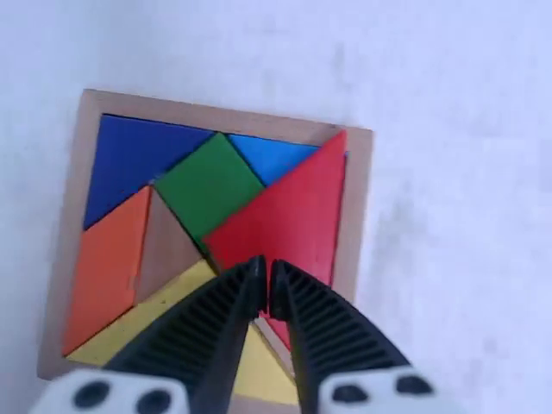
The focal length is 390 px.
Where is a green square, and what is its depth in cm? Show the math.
Pixel: (211, 183)
Edges: (178, 217), (247, 163)
Apparent span = √((247 - 178)² + (217 - 163)²) = 88 px
Actual span ≈ 3.4 cm
Distance from the camera = focal length · actual span / apparent span = 390 · 3.4 / 88 = 15.1 cm
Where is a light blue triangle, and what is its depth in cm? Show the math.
Pixel: (271, 159)
Edges: (266, 185), (273, 140)
Apparent span = √((273 - 266)² + (185 - 140)²) = 46 px
Actual span ≈ 1.8 cm
Distance from the camera = focal length · actual span / apparent span = 390 · 1.8 / 46 = 15.3 cm
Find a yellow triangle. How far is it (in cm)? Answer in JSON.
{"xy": [261, 379], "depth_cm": 15.1}
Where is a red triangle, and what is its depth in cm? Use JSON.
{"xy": [290, 223], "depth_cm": 15.0}
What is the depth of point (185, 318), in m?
0.09
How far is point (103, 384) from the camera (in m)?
0.07
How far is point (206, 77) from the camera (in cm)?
16.3
